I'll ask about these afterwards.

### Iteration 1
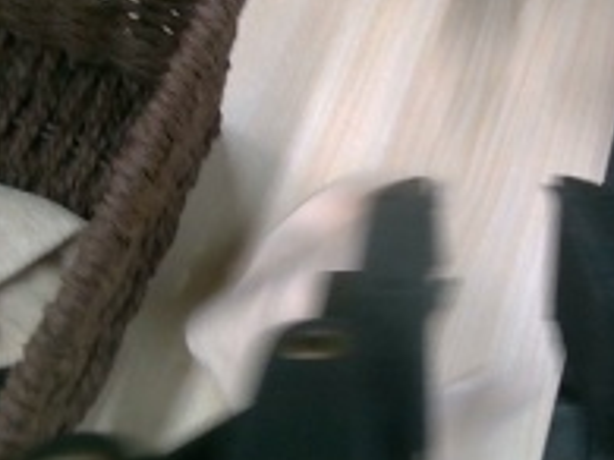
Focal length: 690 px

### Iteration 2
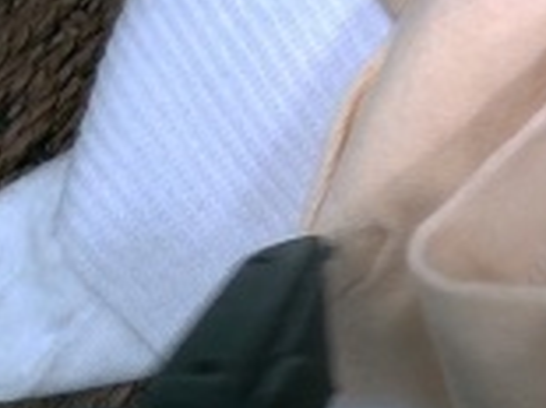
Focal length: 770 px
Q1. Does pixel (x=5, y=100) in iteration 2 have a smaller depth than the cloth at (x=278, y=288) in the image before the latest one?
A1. yes

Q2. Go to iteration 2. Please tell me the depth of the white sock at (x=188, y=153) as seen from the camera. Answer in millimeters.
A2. 135

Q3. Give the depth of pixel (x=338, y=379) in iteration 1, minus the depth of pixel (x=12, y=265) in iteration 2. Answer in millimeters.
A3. -83

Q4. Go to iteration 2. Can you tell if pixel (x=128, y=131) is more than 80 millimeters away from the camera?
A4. yes

